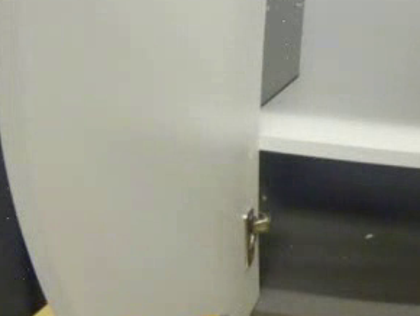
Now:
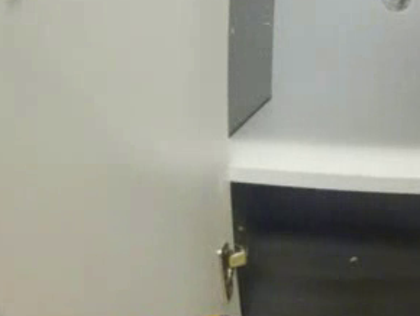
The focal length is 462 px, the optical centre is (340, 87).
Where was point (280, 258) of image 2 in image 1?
[300, 230]
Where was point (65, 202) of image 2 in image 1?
[120, 152]
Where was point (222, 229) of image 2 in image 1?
[249, 196]
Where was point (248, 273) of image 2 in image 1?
[269, 240]
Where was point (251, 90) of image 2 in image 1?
[282, 66]
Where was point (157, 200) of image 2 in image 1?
[196, 160]
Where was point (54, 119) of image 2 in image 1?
[116, 77]
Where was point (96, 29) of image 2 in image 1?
out of view
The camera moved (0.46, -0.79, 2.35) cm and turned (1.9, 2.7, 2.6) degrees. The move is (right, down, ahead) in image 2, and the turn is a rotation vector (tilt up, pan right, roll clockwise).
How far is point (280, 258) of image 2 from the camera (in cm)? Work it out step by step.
In image 1: (300, 230)
Lens distortion: too large to triangulate
Estimated depth ≈ 53.1 cm
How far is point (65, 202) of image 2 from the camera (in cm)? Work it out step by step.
In image 1: (120, 152)
Lens distortion: too large to triangulate
Estimated depth ≈ 14.9 cm
